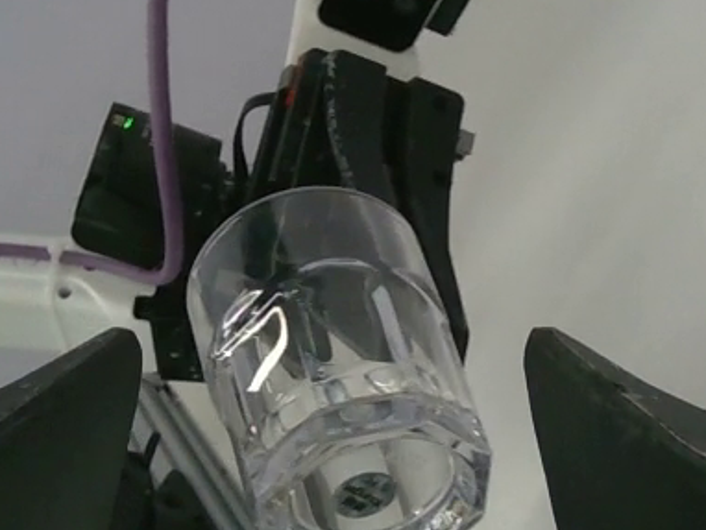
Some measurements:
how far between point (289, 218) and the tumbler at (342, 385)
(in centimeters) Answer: Just about 5.0 cm.
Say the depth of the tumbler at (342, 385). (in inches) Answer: The tumbler at (342, 385) sits about 5.6 in away.
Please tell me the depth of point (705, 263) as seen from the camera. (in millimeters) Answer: 483 mm from the camera.
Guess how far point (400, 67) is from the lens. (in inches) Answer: I'd say 11.3 in.
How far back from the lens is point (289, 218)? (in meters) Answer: 0.176 m.
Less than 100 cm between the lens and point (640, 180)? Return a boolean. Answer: True
